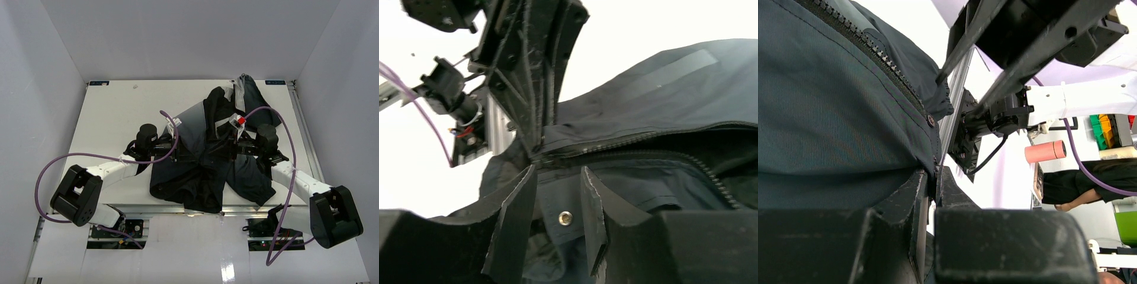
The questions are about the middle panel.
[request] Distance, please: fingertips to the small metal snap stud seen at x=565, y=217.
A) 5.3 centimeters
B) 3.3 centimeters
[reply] A)
